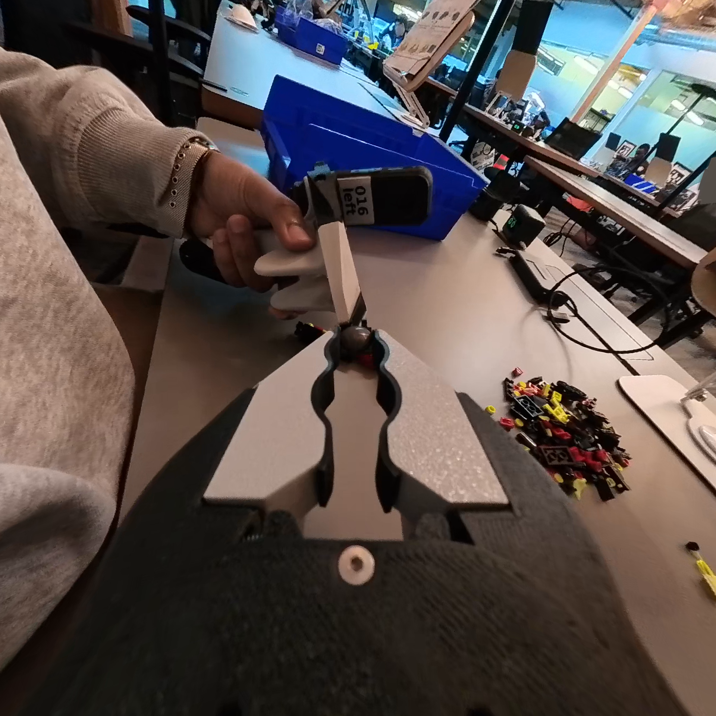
> The spot at (71, 305) further away than the spot at (491, 105)? Format: JSON
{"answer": false}
> What distance separates the spot at (634, 174) from the camera (m)? No need to be exact. Format: JSON
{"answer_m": 3.5}
> Find the depth of the spot at (501, 275). Answer in m. No need to be exact. Format: JSON
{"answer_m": 0.5}
> What is the direct line distance between the spot at (71, 305) and the spot at (501, 275) (m)? No need to be exact. Format: JSON
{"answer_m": 0.5}
> Answer this for the image: the spot at (592, 178) closer to the camera than the spot at (701, 448)? Format: JSON
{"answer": false}
